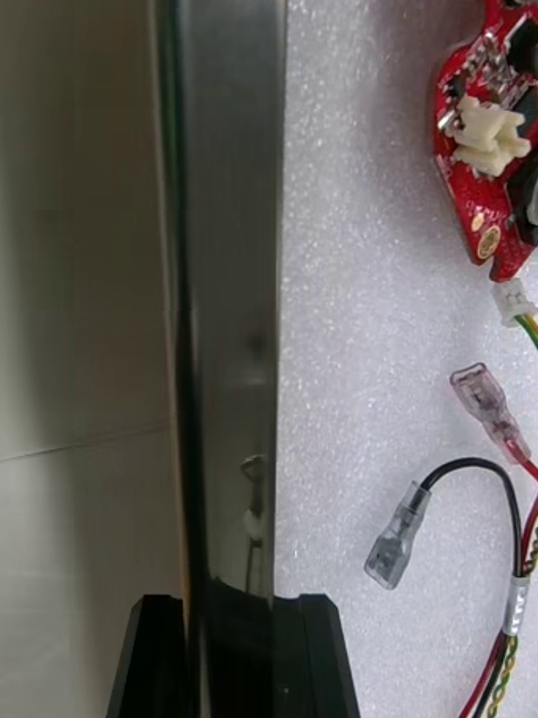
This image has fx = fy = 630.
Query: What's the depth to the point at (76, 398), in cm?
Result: approx. 10.9 cm
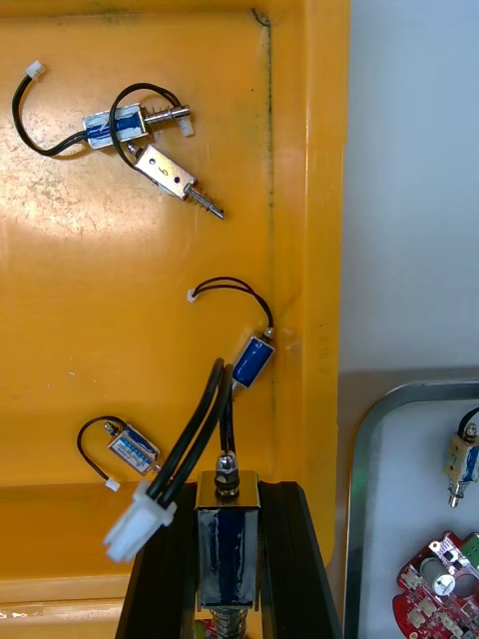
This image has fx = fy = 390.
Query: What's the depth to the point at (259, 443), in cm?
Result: approx. 25.3 cm
